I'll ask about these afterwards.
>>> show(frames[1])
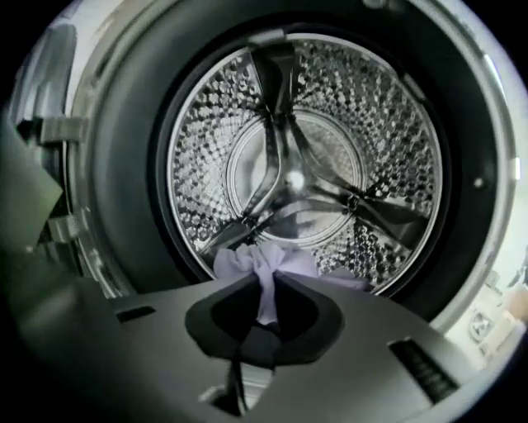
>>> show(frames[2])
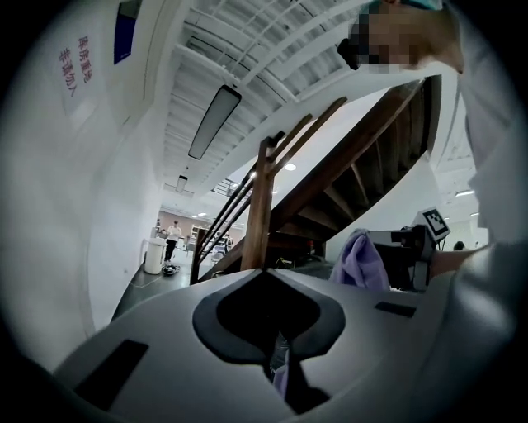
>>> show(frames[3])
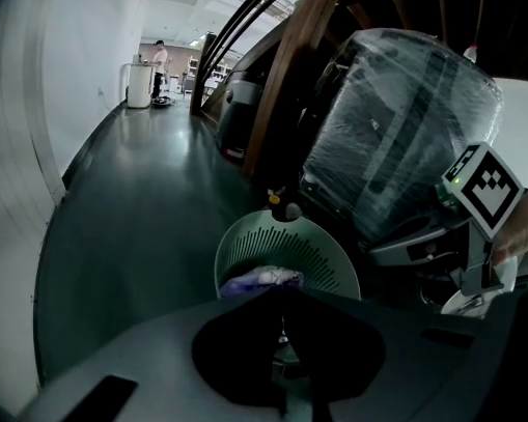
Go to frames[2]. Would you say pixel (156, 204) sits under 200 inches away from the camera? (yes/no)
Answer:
Yes.
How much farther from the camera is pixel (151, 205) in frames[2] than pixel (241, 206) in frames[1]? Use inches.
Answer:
72.4 inches.
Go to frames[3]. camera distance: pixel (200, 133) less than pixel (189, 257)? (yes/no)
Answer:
No.
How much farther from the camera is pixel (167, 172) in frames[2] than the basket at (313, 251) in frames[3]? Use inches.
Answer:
88.4 inches.
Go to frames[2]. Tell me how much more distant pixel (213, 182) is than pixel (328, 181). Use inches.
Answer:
76.9 inches.
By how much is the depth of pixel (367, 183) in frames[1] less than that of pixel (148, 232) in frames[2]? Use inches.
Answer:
88.0 inches.
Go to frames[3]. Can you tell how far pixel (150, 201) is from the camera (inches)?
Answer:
27.7 inches.
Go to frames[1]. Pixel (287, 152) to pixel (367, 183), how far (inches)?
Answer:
12.5 inches.
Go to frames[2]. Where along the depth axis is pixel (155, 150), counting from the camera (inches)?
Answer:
55.7 inches.
